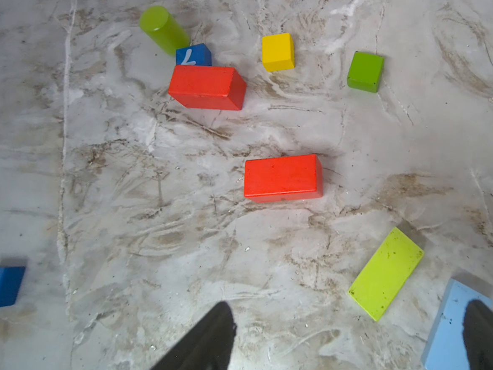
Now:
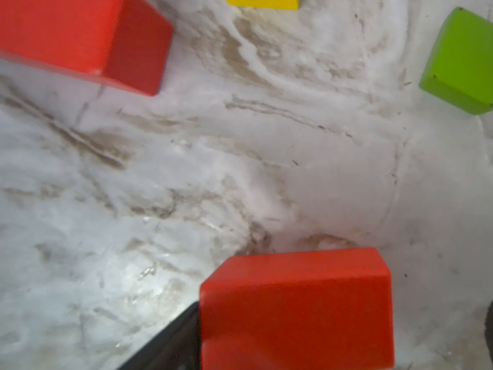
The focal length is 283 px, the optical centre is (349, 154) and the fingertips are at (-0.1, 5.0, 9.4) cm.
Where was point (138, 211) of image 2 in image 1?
[236, 155]
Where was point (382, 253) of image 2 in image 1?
[340, 157]
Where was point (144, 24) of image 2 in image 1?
[238, 82]
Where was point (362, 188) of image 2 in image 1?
[328, 131]
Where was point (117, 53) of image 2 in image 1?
[231, 90]
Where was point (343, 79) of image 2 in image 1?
[315, 90]
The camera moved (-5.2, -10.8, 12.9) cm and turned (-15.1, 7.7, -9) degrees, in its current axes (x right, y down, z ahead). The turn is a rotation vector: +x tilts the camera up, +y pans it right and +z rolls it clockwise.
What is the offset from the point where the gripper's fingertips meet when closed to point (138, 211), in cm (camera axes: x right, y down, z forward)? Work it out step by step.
Match in image 1: (236, 155)
Lens distortion: small
With the camera's turn undone = (236, 155) rotated by (15.1, -7.7, 9) degrees = (190, 53)
Disparity in y = 53 - 211 = -158 px
Pixels from centre = 53 - 154 = -101 px
Depth = (focal length * move down - pixels from centre * move ahead) / disparity = (283 * (-10.8) - (-101) * 12.9) / (-158) = (-3056.4 - (-1302.9)) / (-158) = -1753.5 / (-158) = 11.1 cm
Right of the camera = (x - centre x) * depth / focal length = (138 - 349) * 11.1 / 283 = -8.3 cm
Down from the camera = (y - centre y) * depth / focal length = (211 - 154) * 11.1 / 283 = 2.2 cm
Offset = (right, down, depth) - fingertips = (-8.3, 2.2, 11.1) - (-0.1, 5.0, 9.4) = (-8.2, -2.8, 1.7) cm
Is that point where the fingertips would close? no
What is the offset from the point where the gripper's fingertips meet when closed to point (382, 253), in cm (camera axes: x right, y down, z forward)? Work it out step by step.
Match in image 1: (340, 157)
Lens distortion: small
With the camera's turn undone = (340, 157) rotated by (15.1, -7.7, 9) degrees = (306, 76)
Disparity in y = 76 - 253 = -177 px
Pixels from centre = 76 - 154 = -78 px
Depth = (focal length * move down - pixels from centre * move ahead) / disparity = (283 * (-10.8) - (-78) * 12.9) / (-177) = (-3056.4 - (-1006.2)) / (-177) = -2050.2 / (-177) = 11.6 cm
Right of the camera: about 1.3 cm
Down from the camera: about 3.8 cm
Offset = (right, down, depth) - fingertips = (1.3, 3.8, 11.6) - (-0.1, 5.0, 9.4) = (1.4, -1.2, 2.2) cm
Is that point where the fingertips would close? no
